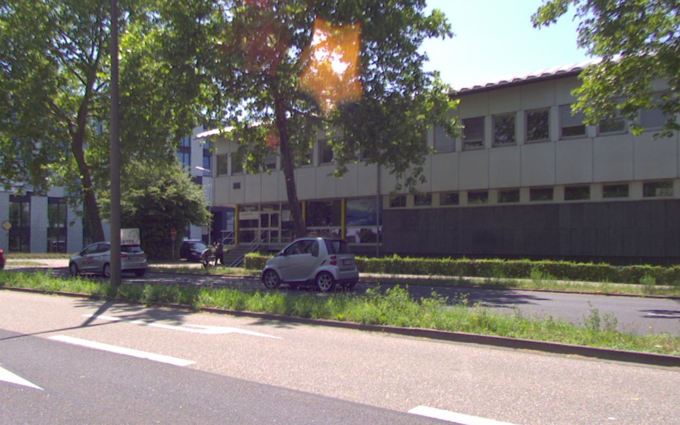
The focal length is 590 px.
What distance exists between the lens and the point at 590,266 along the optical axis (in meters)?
21.8

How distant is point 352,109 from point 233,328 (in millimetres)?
11697

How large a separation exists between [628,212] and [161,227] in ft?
103

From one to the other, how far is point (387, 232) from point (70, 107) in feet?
63.2

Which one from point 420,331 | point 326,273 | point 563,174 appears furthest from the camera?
point 563,174

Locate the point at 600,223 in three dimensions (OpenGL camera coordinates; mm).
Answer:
(10970, -483, -26519)

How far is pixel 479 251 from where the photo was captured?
29.5 metres

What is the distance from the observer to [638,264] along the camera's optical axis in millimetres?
25657

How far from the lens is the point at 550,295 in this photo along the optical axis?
1608 centimetres

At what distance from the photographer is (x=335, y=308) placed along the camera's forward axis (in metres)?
11.0

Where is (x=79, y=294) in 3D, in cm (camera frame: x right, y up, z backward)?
(-685, -209, -1482)

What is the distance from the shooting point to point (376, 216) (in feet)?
110

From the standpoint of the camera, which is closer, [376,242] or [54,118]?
[54,118]

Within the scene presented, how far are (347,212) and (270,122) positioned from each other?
35.4 ft

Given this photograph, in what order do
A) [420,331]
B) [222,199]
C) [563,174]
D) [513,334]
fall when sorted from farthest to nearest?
[222,199] > [563,174] > [420,331] > [513,334]

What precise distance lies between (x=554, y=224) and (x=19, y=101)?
26.9m

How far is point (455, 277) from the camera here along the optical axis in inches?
797

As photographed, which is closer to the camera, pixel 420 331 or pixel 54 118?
pixel 420 331

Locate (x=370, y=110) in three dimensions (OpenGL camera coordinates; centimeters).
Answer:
(99, 331, -2024)

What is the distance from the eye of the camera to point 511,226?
93.9 ft

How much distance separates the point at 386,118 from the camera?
67.2 feet

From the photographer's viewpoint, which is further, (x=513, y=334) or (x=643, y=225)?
(x=643, y=225)

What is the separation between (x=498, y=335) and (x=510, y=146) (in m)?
21.1
